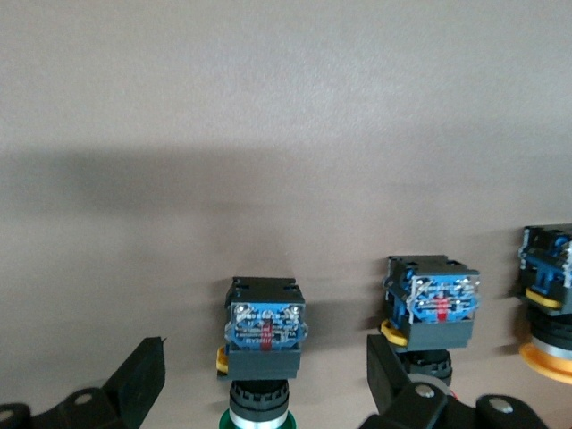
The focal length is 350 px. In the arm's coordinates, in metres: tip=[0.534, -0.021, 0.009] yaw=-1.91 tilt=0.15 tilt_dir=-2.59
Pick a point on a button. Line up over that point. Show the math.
Button: at (259, 358)
Going straight down, the gripper lands at: (265, 341)
Gap right in the image ≈ -0.003 m
Gap up in the image ≈ -0.001 m
Image right, in the arm's axes = (cos(yaw), sin(yaw)) = (cos(-1.91), sin(-1.91)) = (-0.333, -0.943)
Image up, in the arm's axes = (-sin(yaw), cos(yaw)) = (0.943, -0.333)
Move = gap right × image right + gap up × image up = -0.003 × (-0.333, -0.943) + (-0.001) × (0.943, -0.333) = (0.000, 0.003) m
New position = tip + move = (0.534, -0.021) + (0.000, 0.003) = (0.534, -0.018) m
Distance to move = √(0.000² + 0.003²) = 0.003 m
Lined up before moving (within 0.02 m)? 0.003 < 0.02, so yes
